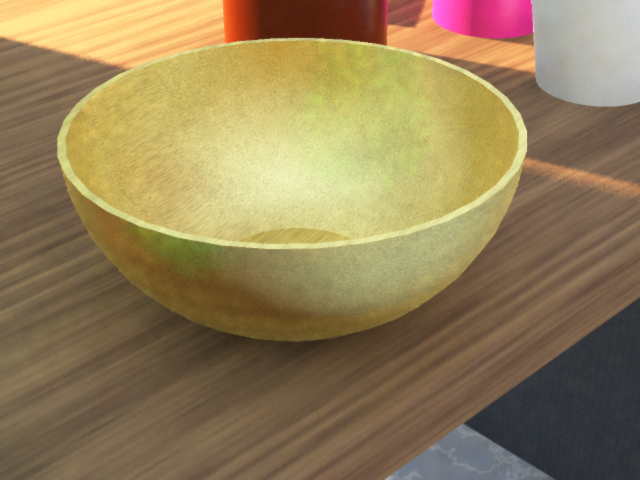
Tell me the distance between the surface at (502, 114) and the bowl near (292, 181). 10.5 cm
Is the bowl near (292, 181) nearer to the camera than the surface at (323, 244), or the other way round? The surface at (323, 244)
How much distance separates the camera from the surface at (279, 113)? 52.3 cm
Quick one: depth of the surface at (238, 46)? 51.1 cm
